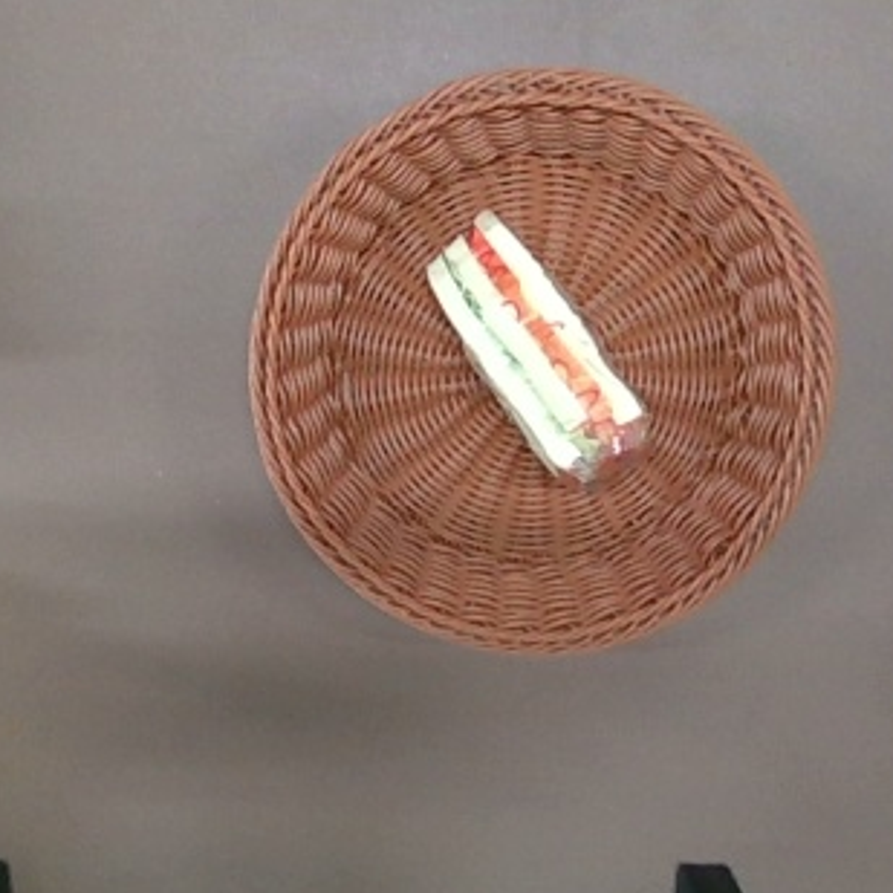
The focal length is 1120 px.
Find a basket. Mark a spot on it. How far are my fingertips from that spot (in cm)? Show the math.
Where the fingertips would meet: pixel (352, 880), depth ~ 16.3 cm
Basket: pixel (674, 244), depth ~ 58.5 cm
Forward = object depth - fingertip depth = 58.5 - 16.3 = 42.2 cm
Right of the fingertips ~ 13.7 cm
Down from the fingertips ~ -19.7 cm
Straight-line distance = sqrt(forward**2 + right**2 + down**2) = sqrt(42.2**2 + 13.7**2 + (-19.7)**2) = 48.5 cm
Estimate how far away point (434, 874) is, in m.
0.69
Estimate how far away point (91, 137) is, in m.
0.60
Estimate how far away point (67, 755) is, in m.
0.69
